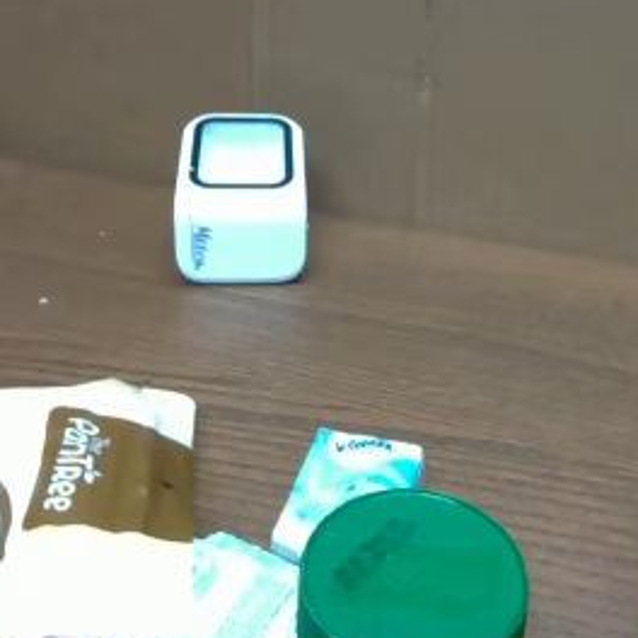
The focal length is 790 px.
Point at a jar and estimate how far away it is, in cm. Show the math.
Position in the image: (414, 590)
Edge pixels: (298, 589), (528, 589)
Span in the image = 528 - 298 = 230 px
Real span ~ 6.3 cm
Depth = focal length * real span / span in the image = 790 * 6.3 / 230 = 21.6 cm
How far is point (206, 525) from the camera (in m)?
0.340
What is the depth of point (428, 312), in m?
0.522
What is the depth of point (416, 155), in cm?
63.1
